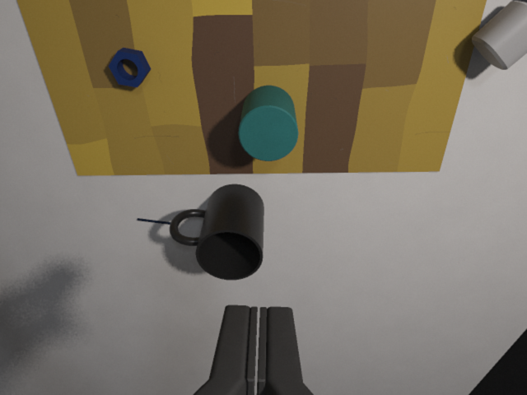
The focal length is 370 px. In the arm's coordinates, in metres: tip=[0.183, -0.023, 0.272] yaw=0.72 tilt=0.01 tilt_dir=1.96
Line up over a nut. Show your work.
Nut: pixel (121, 72)
Spot straight below the gripper: (265, 107)
Error right in the picture ~ -0.145 m
Error up in the picture ~ 0.012 m
Picture right, in the arm's axes = (cos(yaw), sin(yaw)) = (cos(0.72), sin(0.72)) = (0.752, 0.659)
Picture up, in the arm's axes = (-sin(yaw), cos(yaw)) = (-0.659, 0.752)
Move = error right * picture right + error up * picture up = -0.145 * (0.752, 0.659) + 0.012 * (-0.659, 0.752) = (-0.117, -0.087) m
New position = tip + move = (0.183, -0.023) + (-0.117, -0.087) = (0.066, -0.110) m
Length of the move = sqrt((-0.117)**2 + (-0.087)**2) = 0.146 m
Lined up before moving (within 0.02 m)? 0.146 >= 0.02, so no
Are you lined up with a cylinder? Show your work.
Cylinder: pixel (268, 123)
Spot straight below the gripper: (265, 107)
Error right in the picture ~ 0.004 m
Error up in the picture ~ -0.015 m
Picture right, in the arm's axes = (cos(yaw), sin(yaw)) = (cos(0.72), sin(0.72)) = (0.752, 0.659)
Picture up, in the arm's axes = (-sin(yaw), cos(yaw)) = (-0.659, 0.752)
Move = error right * picture right + error up * picture up = 0.004 * (0.752, 0.659) + (-0.015) * (-0.659, 0.752) = (0.013, -0.009) m
New position = tip + move = (0.183, -0.023) + (0.013, -0.009) = (0.196, -0.032) m
Length of the move = sqrt(0.013**2 + (-0.009)**2) = 0.016 m
Lined up (within 0.02 m)? 0.016 < 0.02, so yes
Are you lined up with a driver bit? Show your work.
Driver bit: pixel (153, 220)
Spot straight below the gripper: (265, 107)
Error right in the picture ~ -0.142 m
Error up in the picture ~ -0.181 m
Picture right, in the arm's axes = (cos(yaw), sin(yaw)) = (cos(0.72), sin(0.72)) = (0.752, 0.659)
Picture up, in the arm's axes = (-sin(yaw), cos(yaw)) = (-0.659, 0.752)
Move = error right * picture right + error up * picture up = -0.142 * (0.752, 0.659) + (-0.181) * (-0.659, 0.752) = (0.012, -0.230) m
New position = tip + move = (0.183, -0.023) + (0.012, -0.230) = (0.195, -0.253) m
Length of the move = sqrt(0.012**2 + (-0.230)**2) = 0.230 m
Lined up (within 0.02 m)? 0.230 >= 0.02, so no
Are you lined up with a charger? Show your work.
Charger: pixel (504, 36)
Spot straight below the gripper: (265, 107)
Error right in the picture ~ 0.206 m
Error up in the picture ~ 0.061 m
Picture right, in the arm's axes = (cos(yaw), sin(yaw)) = (cos(0.72), sin(0.72)) = (0.752, 0.659)
Picture up, in the arm's axes = (-sin(yaw), cos(yaw)) = (-0.659, 0.752)
Move = error right * picture right + error up * picture up = 0.206 * (0.752, 0.659) + 0.061 * (-0.659, 0.752) = (0.115, 0.182) m
New position = tip + move = (0.183, -0.023) + (0.115, 0.182) = (0.298, 0.159) m
Length of the move = sqrt(0.115**2 + 0.182**2) = 0.215 m
Lined up (within 0.02 m)? 0.215 >= 0.02, so no
